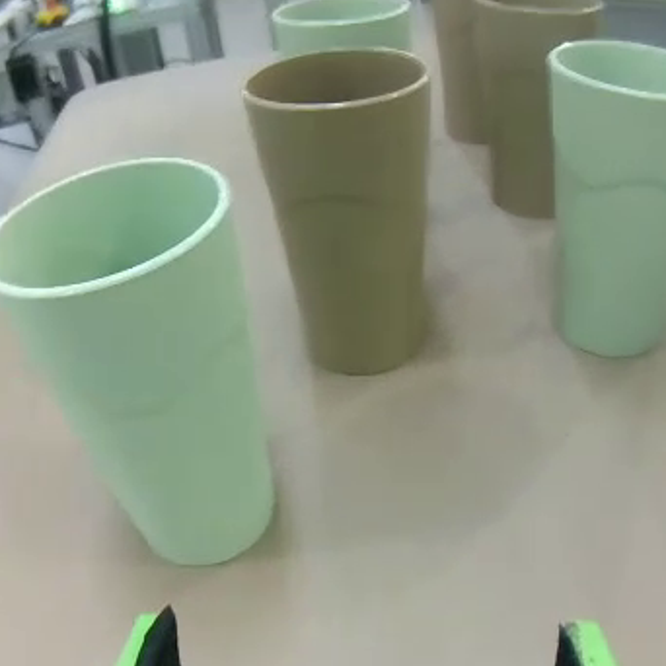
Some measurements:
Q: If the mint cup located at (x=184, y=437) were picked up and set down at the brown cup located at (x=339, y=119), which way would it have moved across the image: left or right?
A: right
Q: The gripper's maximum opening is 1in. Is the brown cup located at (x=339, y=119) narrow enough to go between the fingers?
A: no
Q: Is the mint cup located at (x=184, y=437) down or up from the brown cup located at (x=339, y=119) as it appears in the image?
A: down
